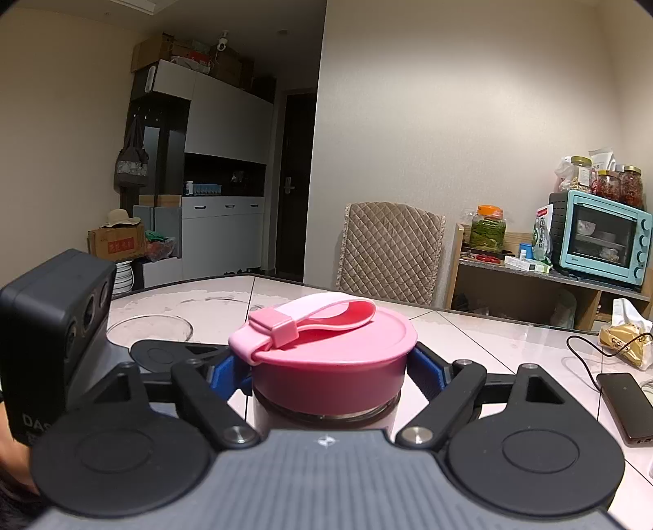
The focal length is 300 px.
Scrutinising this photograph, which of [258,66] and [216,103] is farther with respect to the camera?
[258,66]

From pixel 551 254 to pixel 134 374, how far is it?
1.238 m

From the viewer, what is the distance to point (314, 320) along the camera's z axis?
134 millimetres

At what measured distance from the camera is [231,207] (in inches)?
103.25

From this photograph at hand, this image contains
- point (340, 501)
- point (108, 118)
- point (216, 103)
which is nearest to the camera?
point (340, 501)

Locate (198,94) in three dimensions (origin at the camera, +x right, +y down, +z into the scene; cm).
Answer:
(-103.4, -144.9, 196.9)

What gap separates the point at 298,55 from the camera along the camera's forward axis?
226.1cm

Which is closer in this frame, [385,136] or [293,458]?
[293,458]

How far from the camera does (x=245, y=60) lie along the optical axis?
7.406 ft

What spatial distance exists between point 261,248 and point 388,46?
7.868 ft

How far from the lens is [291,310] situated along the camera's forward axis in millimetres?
135

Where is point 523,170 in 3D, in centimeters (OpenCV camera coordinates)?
(85.1, -45.5, 106.5)

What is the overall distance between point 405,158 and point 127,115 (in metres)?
2.085

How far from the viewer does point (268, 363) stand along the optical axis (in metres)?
0.113

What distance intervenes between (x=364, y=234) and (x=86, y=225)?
1956mm

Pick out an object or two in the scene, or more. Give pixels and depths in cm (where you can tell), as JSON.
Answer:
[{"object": "pink cap", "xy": [327, 367], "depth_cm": 10.7}, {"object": "phone", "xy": [625, 404]}, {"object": "glass bowl", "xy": [149, 328]}]

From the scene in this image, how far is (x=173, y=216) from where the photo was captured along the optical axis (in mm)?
2141

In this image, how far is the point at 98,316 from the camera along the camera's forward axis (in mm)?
120
